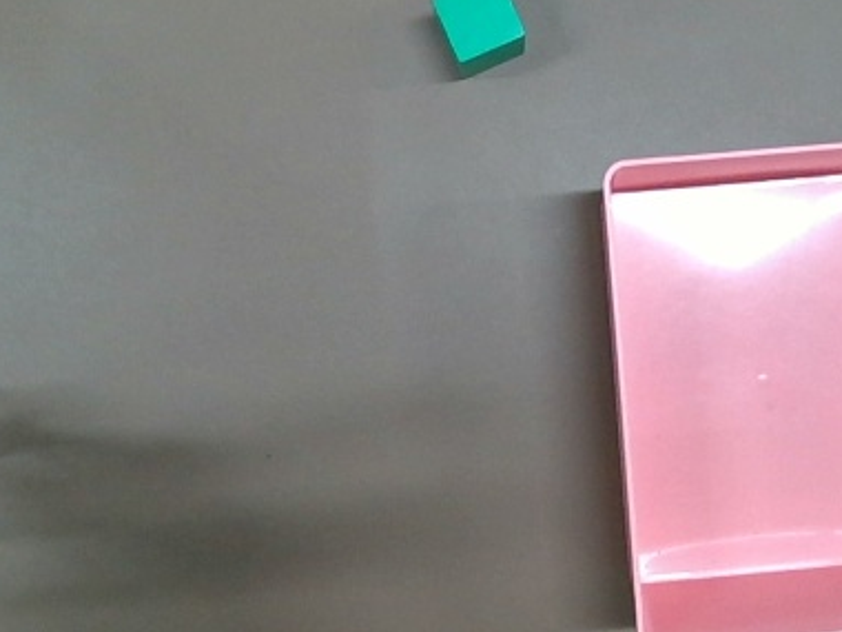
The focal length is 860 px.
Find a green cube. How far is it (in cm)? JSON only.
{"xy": [475, 9], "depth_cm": 57.2}
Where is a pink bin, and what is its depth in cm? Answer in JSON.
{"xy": [801, 291], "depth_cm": 64.0}
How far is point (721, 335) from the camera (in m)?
0.642
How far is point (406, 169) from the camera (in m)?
0.628
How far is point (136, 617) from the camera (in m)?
0.658
